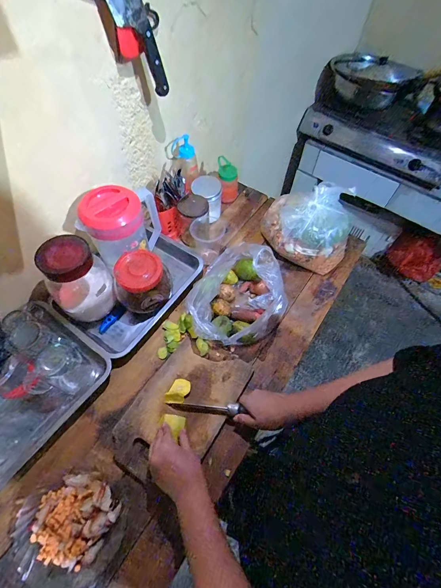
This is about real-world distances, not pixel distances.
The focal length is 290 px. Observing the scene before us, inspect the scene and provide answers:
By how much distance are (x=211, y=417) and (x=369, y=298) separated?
149.4cm

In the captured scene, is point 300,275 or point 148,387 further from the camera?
point 300,275

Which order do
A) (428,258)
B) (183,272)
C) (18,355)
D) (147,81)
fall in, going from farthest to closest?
(428,258) > (183,272) > (147,81) > (18,355)

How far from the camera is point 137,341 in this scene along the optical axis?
26.97 inches

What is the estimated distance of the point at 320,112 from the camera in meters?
1.43

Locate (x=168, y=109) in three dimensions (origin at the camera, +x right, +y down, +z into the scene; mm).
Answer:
(-151, -536, 844)

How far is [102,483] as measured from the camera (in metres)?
0.54

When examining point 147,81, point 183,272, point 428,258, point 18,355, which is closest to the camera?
point 18,355

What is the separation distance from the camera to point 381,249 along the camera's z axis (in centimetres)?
177.8

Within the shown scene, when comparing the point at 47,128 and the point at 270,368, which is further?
the point at 270,368

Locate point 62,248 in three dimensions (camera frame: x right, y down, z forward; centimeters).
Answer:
(-32.1, -9.3, 58.9)

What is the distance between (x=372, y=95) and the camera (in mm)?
1267

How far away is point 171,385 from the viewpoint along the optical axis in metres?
0.62

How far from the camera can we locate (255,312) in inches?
28.36

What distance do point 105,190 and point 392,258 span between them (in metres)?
1.74

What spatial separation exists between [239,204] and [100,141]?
0.47 meters

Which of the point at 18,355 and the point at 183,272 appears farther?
the point at 183,272

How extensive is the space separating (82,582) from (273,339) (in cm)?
56.0

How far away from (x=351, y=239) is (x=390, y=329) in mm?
1055

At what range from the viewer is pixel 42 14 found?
44.3cm

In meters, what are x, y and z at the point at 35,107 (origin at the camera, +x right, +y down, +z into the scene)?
(-0.319, -0.323, 0.501)

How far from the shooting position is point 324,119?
1436mm

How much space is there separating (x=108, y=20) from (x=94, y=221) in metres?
0.34
